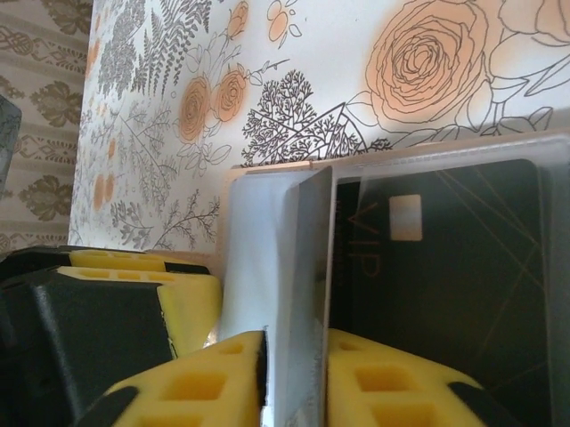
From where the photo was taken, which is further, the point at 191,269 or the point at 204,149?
the point at 204,149

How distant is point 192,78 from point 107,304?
152mm

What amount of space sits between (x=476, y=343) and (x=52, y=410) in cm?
12.6

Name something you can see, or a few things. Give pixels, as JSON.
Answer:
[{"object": "edge-on credit card", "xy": [307, 268]}]

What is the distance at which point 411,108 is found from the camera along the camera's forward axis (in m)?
0.100

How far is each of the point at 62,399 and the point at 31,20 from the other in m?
0.586

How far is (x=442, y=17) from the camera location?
95 millimetres

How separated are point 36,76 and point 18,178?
0.488 feet

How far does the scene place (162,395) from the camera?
6.0 centimetres

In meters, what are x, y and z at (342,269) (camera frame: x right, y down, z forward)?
(0.017, 0.017, 0.106)

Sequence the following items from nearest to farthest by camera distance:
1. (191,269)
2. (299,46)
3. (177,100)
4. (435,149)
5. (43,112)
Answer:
(435,149)
(299,46)
(191,269)
(177,100)
(43,112)

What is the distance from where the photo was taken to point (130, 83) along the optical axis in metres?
0.313

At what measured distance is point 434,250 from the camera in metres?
0.084

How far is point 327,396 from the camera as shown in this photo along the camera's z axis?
7.2 centimetres

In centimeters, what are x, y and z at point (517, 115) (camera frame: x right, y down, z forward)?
(5.3, -2.3, 8.0)

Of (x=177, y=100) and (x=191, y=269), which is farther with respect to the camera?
(x=177, y=100)

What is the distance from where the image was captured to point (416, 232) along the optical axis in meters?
0.088

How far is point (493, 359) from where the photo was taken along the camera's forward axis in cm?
7.3
